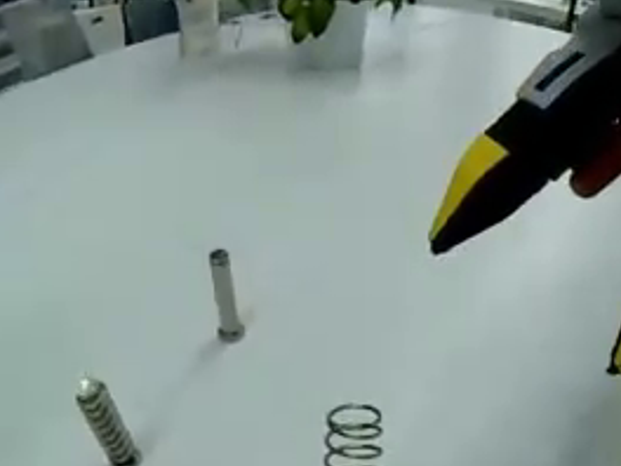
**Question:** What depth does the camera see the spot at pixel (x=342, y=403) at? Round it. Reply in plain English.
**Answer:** Looking through the camera, the spot at pixel (x=342, y=403) is about 25 cm away.

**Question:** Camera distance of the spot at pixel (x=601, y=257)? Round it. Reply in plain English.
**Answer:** Measured from the camera, the spot at pixel (x=601, y=257) is 36 cm away.

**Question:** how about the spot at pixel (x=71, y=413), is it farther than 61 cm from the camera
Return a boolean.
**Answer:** false

